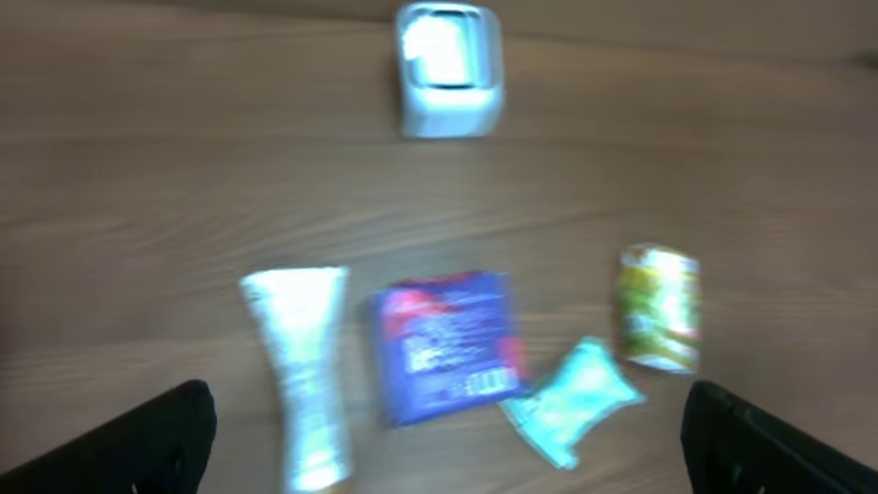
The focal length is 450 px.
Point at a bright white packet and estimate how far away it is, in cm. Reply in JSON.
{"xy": [553, 416], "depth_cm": 43.5}
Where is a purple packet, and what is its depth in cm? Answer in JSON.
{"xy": [446, 336], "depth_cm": 39.9}
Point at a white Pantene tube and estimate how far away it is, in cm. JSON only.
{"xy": [294, 295], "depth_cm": 40.1}
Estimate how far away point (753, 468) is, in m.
0.07
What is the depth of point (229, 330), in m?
0.42
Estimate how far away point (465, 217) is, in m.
0.51
